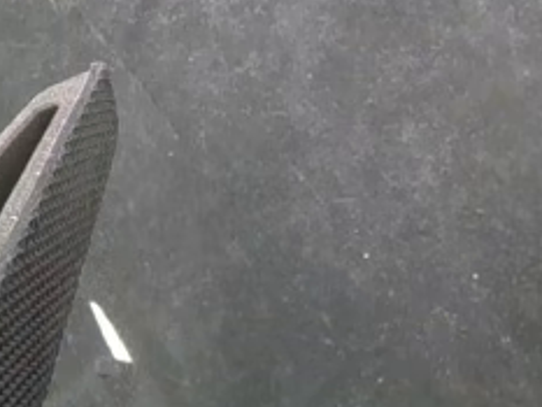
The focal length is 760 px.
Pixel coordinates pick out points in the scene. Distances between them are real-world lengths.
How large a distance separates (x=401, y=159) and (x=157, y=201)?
7.7 centimetres

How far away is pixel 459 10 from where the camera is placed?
0.763 ft

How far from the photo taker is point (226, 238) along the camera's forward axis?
23.2 centimetres

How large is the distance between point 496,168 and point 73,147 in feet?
0.46

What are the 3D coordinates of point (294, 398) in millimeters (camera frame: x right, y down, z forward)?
(7, 54, 218)

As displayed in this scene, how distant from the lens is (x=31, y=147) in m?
0.12

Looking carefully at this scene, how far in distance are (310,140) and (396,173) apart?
29 mm

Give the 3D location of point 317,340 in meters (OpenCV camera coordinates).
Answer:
(0.014, 0.039, 0.220)

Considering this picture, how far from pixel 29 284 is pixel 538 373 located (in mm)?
151

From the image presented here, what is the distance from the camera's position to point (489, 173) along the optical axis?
0.22m

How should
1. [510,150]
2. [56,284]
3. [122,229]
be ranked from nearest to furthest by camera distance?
[56,284]
[510,150]
[122,229]

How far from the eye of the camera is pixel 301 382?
0.22m

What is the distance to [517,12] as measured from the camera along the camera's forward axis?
228 mm

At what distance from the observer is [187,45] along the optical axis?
0.818 ft

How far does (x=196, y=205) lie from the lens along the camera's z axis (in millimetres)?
237

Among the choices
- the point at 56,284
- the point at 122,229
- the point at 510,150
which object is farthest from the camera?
the point at 122,229

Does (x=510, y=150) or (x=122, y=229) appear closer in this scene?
(x=510, y=150)

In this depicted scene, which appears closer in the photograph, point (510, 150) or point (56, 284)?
point (56, 284)

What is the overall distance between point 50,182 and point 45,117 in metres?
0.02

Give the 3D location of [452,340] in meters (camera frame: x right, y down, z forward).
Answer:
(0.051, 0.038, 0.212)

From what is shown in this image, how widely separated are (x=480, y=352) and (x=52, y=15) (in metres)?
0.18

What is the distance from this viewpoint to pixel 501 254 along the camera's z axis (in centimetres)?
21.4
